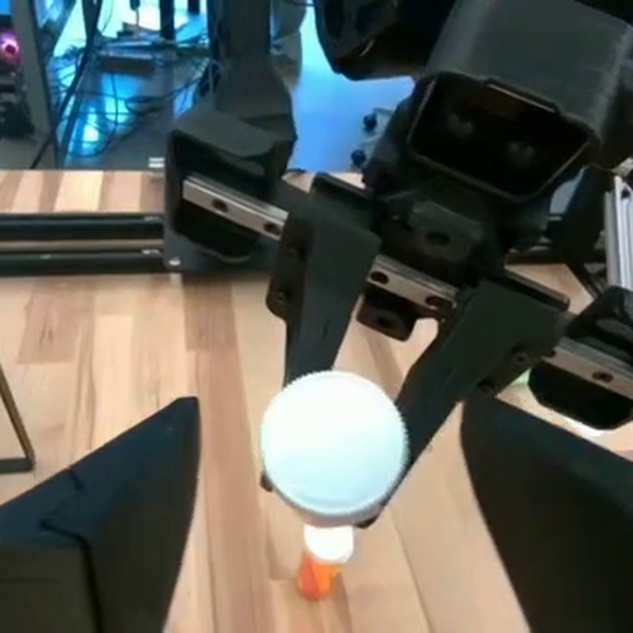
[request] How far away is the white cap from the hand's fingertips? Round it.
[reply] Roughly 0.01 meters.
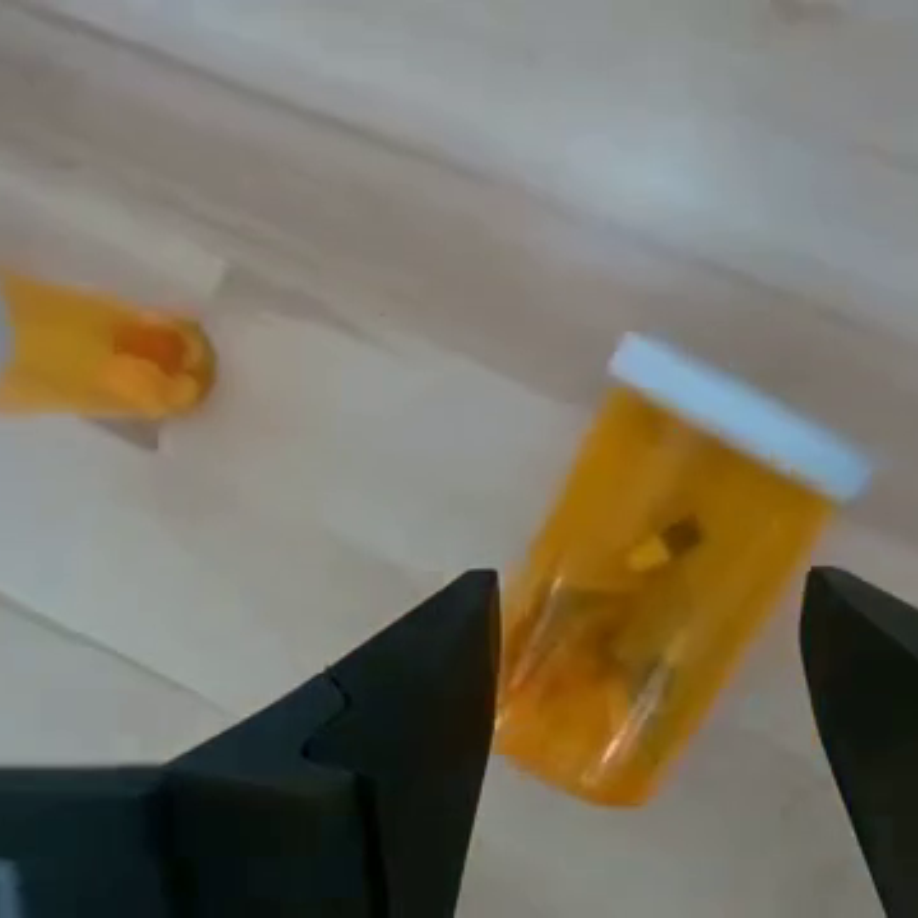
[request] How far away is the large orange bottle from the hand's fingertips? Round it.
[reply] Roughly 0.03 meters.
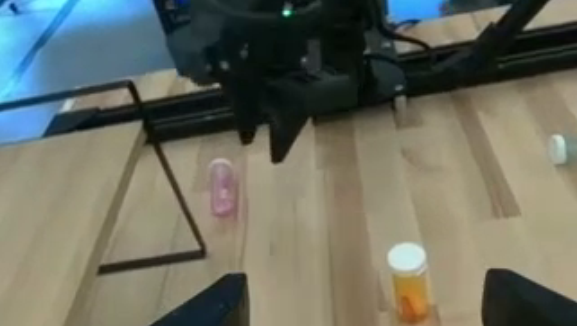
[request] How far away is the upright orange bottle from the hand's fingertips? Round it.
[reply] Roughly 0.30 meters.
